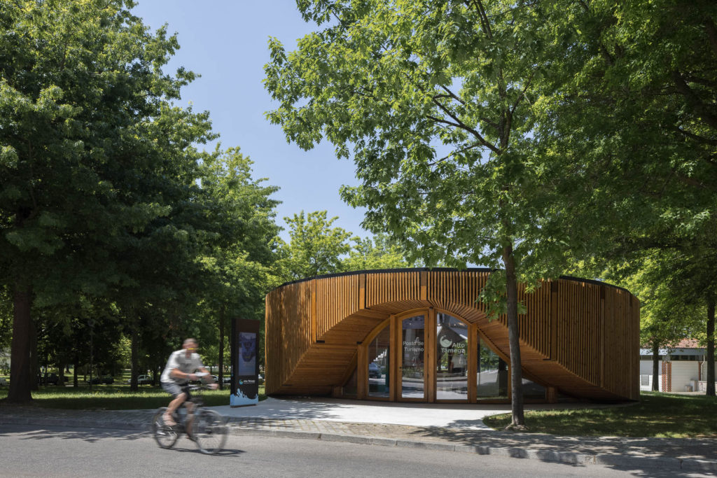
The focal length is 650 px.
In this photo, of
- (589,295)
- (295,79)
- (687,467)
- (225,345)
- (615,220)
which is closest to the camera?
(687,467)

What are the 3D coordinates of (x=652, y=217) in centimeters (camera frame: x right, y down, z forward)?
(441, -33, 972)

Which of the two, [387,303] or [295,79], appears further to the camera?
[387,303]

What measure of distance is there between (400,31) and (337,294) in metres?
9.31

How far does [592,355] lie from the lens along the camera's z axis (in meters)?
17.8

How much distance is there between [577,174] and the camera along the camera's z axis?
11500mm

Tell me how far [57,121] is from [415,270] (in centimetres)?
1003

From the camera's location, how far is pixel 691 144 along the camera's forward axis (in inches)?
429

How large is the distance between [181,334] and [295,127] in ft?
41.3

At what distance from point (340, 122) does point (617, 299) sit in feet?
34.6

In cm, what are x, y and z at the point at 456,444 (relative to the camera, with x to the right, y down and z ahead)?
(162, 341, 1076)

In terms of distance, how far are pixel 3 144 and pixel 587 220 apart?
1262cm

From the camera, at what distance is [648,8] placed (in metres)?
9.13

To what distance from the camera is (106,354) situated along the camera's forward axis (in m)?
43.6

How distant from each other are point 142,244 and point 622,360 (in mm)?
14058

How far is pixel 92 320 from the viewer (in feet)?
113

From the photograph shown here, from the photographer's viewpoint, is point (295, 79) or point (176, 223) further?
point (176, 223)

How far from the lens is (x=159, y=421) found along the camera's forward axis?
998cm

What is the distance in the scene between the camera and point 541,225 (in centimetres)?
1166

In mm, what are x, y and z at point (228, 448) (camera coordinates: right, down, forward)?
(-2034, 3278, 10156)

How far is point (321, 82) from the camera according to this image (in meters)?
13.0

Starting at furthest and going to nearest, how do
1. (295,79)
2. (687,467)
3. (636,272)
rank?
(636,272), (295,79), (687,467)

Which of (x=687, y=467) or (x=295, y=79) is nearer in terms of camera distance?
(x=687, y=467)
